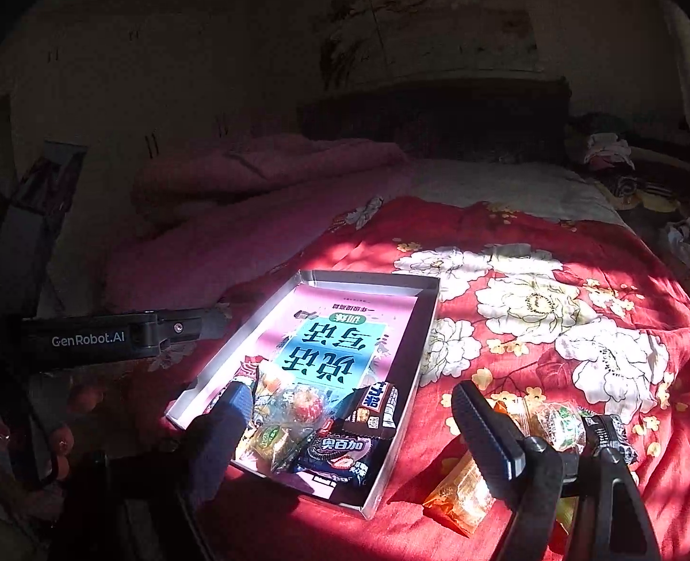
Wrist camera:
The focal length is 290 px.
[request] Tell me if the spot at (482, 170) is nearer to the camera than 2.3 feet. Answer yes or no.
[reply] no
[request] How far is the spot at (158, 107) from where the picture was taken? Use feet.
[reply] 5.7 feet
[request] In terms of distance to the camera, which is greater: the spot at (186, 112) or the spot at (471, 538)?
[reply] the spot at (186, 112)
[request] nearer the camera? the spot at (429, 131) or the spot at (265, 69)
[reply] the spot at (429, 131)
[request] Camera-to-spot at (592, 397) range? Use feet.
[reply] 0.6 feet
